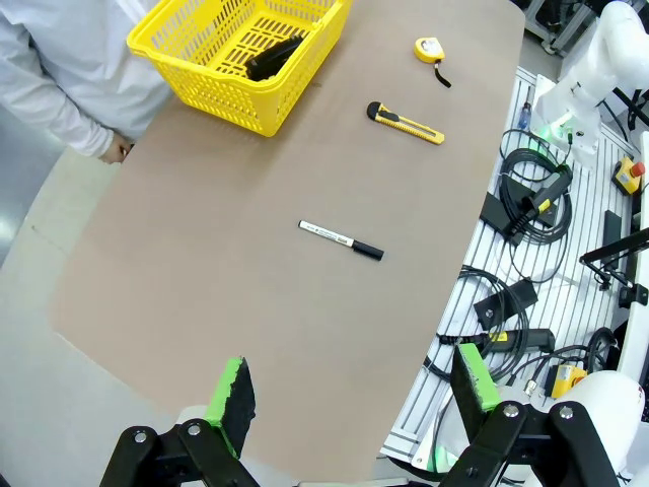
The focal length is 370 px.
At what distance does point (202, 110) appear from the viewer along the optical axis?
1.886 ft

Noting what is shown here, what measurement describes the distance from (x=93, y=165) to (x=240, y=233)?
4.573 ft

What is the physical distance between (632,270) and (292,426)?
900 millimetres

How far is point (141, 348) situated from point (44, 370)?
128.3cm

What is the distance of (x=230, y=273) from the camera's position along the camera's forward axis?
54.0 centimetres

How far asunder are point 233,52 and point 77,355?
1376 millimetres

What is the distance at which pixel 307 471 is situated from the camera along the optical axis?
480mm

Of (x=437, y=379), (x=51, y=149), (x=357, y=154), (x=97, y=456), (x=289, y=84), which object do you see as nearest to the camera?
(x=289, y=84)

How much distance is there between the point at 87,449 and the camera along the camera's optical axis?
1.178 m

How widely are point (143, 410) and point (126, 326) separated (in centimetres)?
99.8

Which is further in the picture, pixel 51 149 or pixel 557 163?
pixel 51 149

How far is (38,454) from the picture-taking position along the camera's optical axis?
3.716ft

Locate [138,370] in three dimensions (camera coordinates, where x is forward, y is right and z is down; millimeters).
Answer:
(497, -286, 190)

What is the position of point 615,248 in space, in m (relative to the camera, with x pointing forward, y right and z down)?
(0.555, 0.568, 0.000)

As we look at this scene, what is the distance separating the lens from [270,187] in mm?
575

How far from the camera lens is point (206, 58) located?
1.958 feet

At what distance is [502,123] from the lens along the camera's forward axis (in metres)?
0.638

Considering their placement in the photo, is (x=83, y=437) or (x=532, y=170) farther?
(x=83, y=437)

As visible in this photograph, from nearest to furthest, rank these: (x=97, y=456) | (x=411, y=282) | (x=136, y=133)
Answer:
1. (x=411, y=282)
2. (x=136, y=133)
3. (x=97, y=456)

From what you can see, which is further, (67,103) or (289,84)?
(67,103)

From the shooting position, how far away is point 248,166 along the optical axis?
0.581 meters

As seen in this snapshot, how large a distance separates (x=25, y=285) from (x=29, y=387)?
480mm

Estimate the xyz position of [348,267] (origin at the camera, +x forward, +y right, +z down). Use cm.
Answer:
(55.3, 3.8, 2.9)
